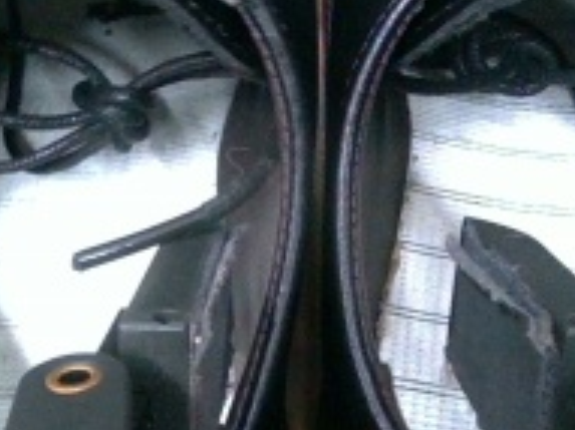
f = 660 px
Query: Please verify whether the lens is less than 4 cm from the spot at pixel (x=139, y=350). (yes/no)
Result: No.
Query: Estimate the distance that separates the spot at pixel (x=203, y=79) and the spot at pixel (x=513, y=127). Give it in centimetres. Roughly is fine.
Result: 9
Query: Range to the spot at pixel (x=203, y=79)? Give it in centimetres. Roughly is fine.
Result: 19
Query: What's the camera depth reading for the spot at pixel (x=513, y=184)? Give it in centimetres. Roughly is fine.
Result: 19
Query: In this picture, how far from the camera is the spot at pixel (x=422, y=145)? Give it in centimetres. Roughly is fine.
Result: 19
